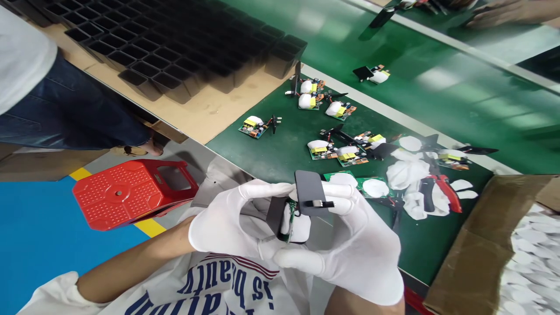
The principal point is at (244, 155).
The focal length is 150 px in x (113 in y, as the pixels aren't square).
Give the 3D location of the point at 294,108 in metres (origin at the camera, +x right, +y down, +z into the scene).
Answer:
(0.117, -0.145, 0.338)

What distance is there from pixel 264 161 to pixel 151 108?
29.1 centimetres

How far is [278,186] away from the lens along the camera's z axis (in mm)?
151

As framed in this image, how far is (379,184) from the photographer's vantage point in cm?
27.3

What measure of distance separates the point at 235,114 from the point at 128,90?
25.8 centimetres

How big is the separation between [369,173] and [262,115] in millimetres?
283

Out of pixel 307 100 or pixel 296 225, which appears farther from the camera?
pixel 307 100

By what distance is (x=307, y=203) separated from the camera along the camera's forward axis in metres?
0.13

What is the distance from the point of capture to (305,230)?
5.47 inches

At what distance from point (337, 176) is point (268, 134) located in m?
0.17

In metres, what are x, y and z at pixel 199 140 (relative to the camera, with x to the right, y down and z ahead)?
(-0.092, -0.044, 0.305)

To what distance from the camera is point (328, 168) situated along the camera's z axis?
30.3cm

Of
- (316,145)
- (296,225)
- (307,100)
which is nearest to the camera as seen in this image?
(296,225)

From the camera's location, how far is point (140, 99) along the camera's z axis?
0.33m

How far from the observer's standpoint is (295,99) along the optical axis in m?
0.35

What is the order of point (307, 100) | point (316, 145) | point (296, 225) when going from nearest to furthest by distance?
point (296, 225), point (316, 145), point (307, 100)

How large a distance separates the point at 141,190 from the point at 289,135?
0.60 metres

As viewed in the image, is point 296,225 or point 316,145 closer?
point 296,225

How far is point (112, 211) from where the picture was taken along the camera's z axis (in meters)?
0.54

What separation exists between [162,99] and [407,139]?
54.8 centimetres

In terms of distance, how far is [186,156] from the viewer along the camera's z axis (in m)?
1.09

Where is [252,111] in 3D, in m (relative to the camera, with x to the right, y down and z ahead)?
(0.020, -0.135, 0.331)
